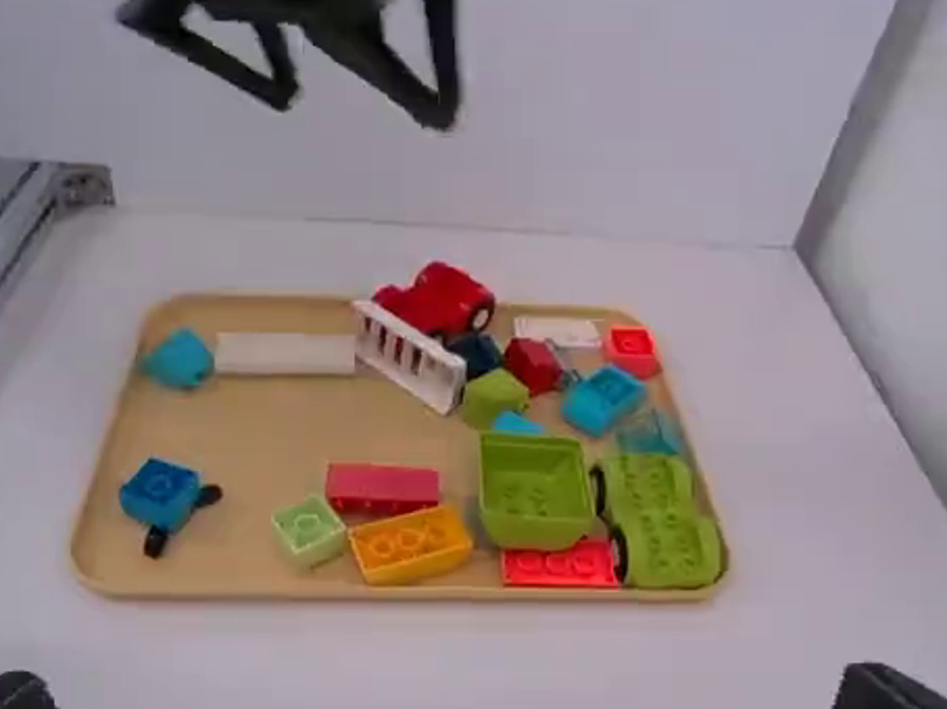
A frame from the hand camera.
[request] What's the camera depth reading for the tray?
[reply] 442 mm.
[request] For my lab report, what is the width of the green box-shaped block?
[reply] 63 mm.
[request] Please report the distance between the lens and the green box-shaped block.
[reply] 488 mm.
